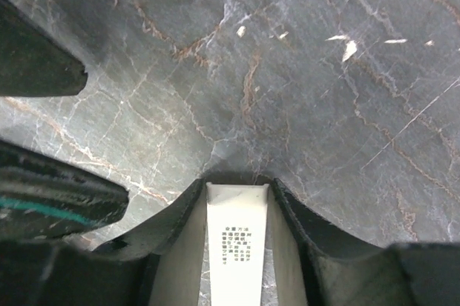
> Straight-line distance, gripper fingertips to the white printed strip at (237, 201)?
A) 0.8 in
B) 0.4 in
B) 0.4 in
